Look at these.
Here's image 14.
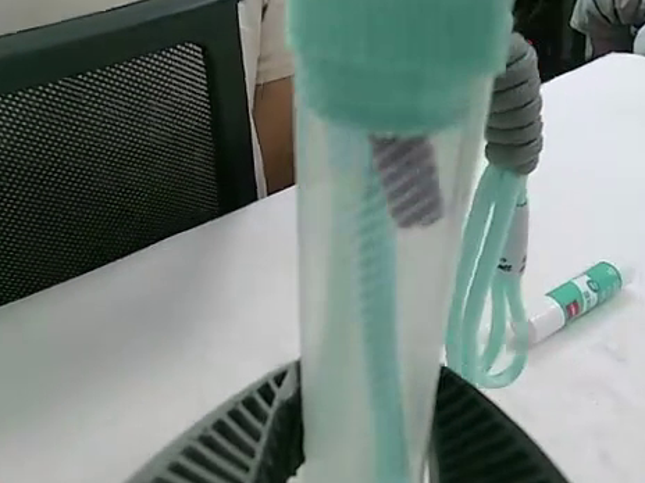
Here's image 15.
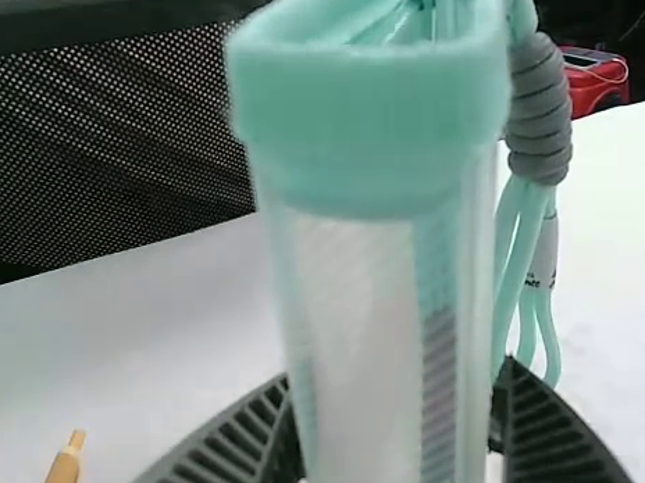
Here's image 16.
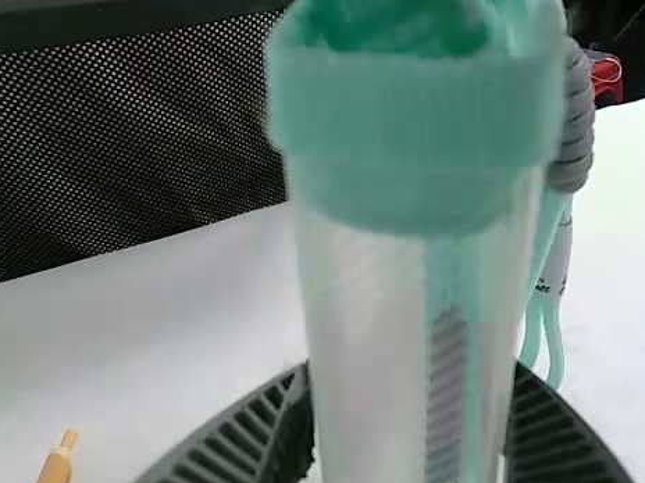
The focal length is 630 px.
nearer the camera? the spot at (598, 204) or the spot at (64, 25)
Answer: The spot at (64, 25)
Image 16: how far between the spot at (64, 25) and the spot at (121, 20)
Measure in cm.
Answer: About 3.0 cm
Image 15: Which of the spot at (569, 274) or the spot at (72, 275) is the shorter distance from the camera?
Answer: The spot at (569, 274)
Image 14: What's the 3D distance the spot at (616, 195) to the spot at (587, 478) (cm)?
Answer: About 23.4 cm
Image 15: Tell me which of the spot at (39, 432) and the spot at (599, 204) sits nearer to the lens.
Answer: The spot at (39, 432)
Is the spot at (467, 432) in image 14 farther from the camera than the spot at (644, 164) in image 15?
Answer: No
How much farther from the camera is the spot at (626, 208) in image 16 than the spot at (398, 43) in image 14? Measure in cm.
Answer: 33.1 cm
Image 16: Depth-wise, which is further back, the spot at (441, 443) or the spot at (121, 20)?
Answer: The spot at (121, 20)
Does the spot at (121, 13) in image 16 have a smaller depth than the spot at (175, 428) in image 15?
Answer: No
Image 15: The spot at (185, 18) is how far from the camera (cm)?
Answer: About 37.4 cm
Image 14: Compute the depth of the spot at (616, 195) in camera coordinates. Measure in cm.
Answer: About 41.8 cm
